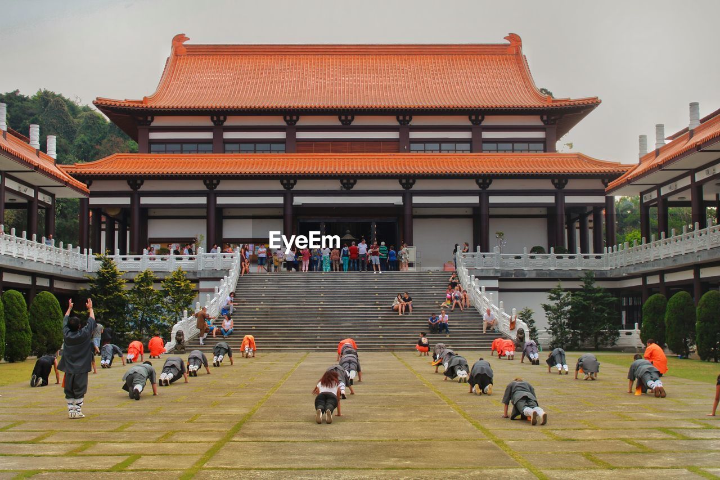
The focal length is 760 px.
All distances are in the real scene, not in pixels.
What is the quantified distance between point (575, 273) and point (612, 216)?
5.97m

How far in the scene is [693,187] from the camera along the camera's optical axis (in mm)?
29891

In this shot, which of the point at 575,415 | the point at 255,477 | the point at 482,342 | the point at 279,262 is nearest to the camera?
the point at 255,477

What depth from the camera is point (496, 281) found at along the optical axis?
3522 centimetres

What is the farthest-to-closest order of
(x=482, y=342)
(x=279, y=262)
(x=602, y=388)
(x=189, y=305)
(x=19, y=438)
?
(x=279, y=262) > (x=189, y=305) > (x=482, y=342) > (x=602, y=388) > (x=19, y=438)

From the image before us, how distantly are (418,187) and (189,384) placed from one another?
83.8 feet

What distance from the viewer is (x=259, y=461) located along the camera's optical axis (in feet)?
29.0

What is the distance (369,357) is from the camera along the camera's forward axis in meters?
24.5

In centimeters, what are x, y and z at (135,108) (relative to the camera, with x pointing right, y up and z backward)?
(-1251, 733, -4216)

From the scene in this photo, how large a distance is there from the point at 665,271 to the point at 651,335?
4403mm

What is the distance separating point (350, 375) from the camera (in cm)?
1575

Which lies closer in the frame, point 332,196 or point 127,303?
point 127,303

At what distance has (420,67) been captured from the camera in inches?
1902

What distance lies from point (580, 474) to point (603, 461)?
2.63ft

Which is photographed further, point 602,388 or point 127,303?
point 127,303

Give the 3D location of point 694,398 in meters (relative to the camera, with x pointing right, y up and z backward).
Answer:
(6.35, -3.00, -14.38)

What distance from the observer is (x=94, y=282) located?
102 ft

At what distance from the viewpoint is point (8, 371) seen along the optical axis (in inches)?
821

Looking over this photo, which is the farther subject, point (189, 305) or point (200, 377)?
point (189, 305)

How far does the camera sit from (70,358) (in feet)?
39.7

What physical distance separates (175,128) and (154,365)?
25285 mm

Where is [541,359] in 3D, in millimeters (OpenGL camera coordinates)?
(6020, -3976, -25125)

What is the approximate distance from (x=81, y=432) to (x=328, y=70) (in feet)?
131
